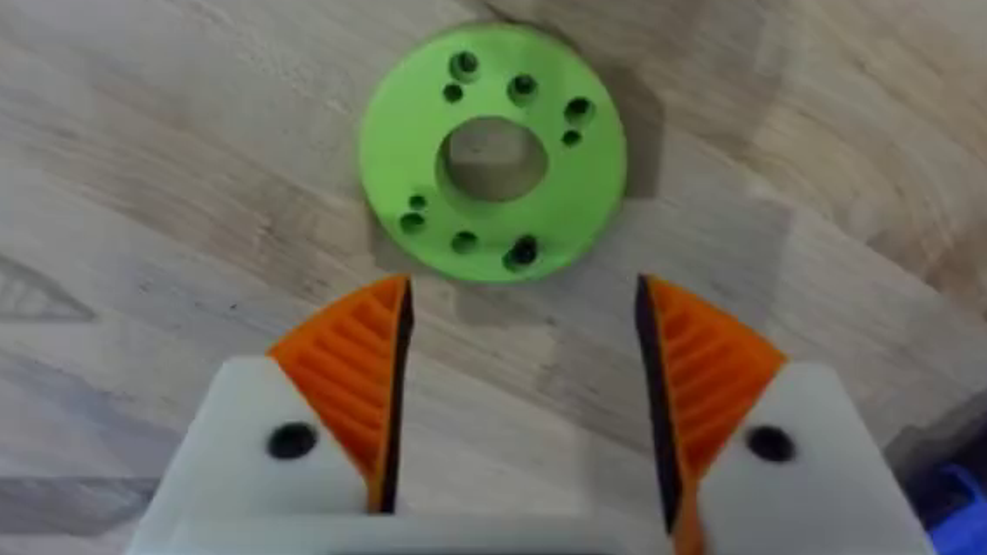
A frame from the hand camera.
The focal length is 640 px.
width of the lime-green disc? approx. 8.7 cm
The lime-green disc is how far from the camera? approx. 19.6 cm
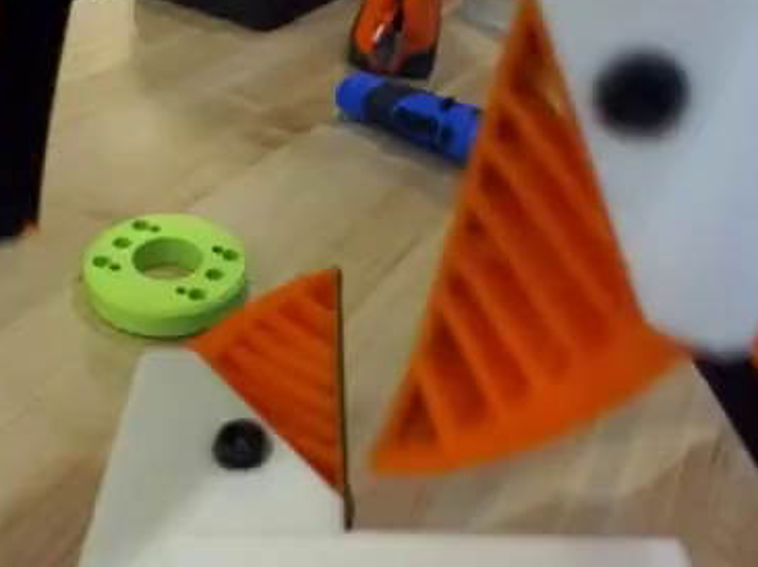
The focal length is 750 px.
The lime-green disc is how far from the camera? approx. 43.6 cm
